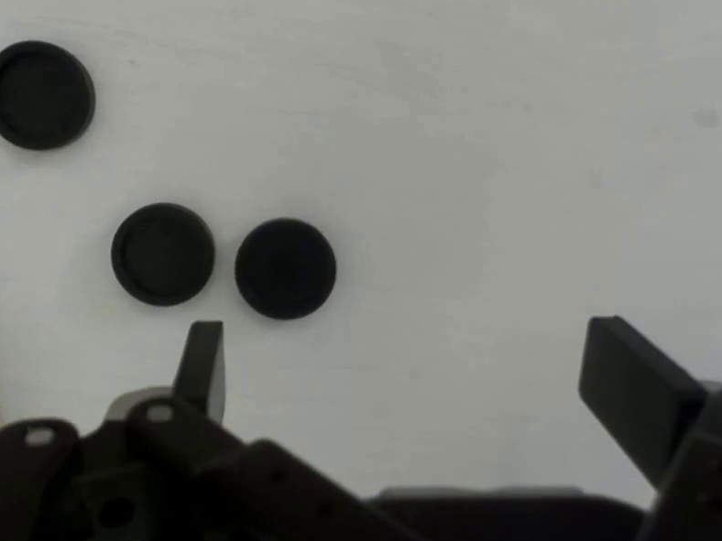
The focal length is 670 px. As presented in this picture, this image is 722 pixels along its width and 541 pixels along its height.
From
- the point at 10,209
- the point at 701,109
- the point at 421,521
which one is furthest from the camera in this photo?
the point at 701,109

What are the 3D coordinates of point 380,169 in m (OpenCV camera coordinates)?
(0.006, -0.031, 0.211)

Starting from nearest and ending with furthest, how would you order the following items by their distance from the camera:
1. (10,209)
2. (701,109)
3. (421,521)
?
(421,521) → (10,209) → (701,109)

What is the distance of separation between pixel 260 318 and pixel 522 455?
0.10 metres

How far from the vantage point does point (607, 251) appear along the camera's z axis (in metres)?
0.22

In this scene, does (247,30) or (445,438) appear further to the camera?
(445,438)

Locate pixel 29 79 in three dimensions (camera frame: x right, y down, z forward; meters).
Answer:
(-0.098, -0.057, 0.188)

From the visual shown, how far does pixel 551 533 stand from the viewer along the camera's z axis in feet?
0.31

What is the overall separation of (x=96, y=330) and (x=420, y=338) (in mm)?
104

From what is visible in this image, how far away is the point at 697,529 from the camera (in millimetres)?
85

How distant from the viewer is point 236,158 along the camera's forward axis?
0.671 feet

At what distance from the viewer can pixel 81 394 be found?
0.21 meters

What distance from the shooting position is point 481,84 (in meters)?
0.21

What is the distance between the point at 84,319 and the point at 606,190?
17.0 centimetres

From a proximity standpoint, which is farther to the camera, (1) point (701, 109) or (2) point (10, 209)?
(1) point (701, 109)

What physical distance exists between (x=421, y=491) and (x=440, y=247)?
83mm

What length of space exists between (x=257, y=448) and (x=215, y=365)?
1.58 inches

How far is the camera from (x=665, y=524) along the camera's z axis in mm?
85

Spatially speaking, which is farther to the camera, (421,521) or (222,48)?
(222,48)

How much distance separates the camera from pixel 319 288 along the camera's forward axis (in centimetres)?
20.9

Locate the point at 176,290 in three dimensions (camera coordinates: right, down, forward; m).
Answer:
(-0.058, 0.006, 0.206)

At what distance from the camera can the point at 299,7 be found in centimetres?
19.9

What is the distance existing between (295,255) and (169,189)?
0.04 metres
